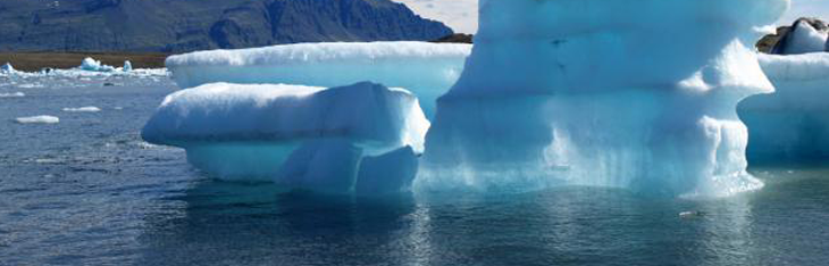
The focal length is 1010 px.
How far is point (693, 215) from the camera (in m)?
9.941
